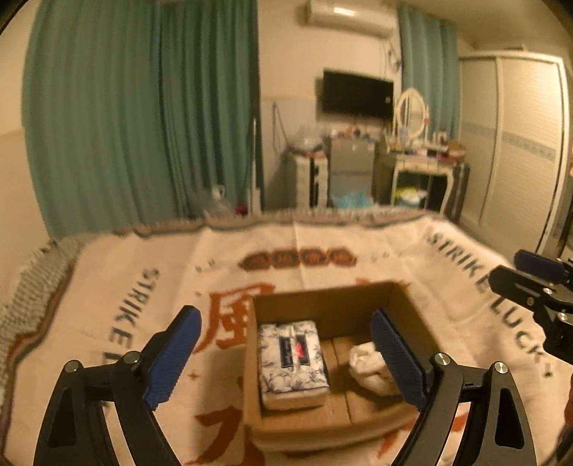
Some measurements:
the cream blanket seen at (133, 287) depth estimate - 422mm
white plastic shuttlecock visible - NO
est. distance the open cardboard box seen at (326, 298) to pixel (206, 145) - 2083mm
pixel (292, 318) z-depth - 325mm
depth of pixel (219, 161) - 2104mm
